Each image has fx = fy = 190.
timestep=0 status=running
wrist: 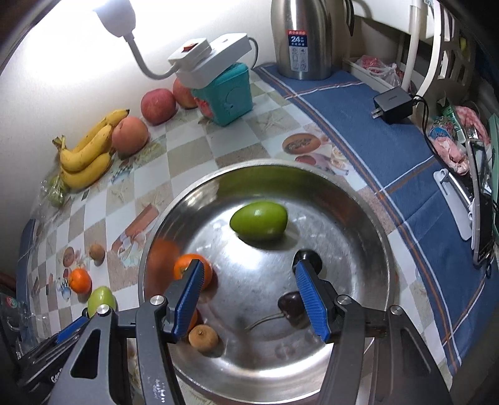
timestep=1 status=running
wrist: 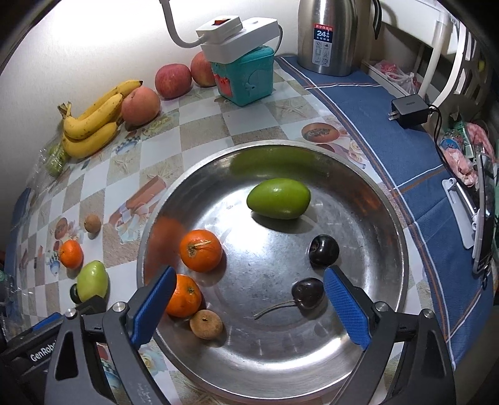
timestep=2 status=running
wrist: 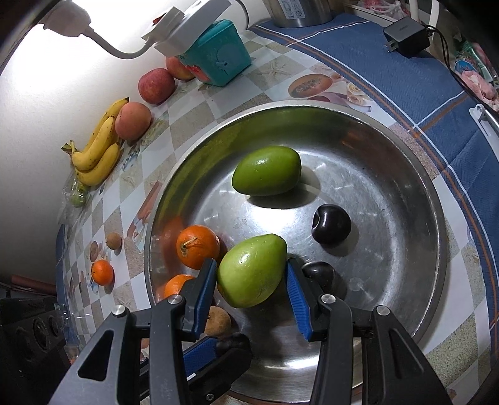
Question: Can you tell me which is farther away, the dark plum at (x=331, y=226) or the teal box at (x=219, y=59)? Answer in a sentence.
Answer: Of the dark plum at (x=331, y=226) and the teal box at (x=219, y=59), the camera is farther from the teal box.

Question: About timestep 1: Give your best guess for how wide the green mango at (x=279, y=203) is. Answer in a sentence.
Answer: Edge to edge, the green mango at (x=279, y=203) spans 35 mm.

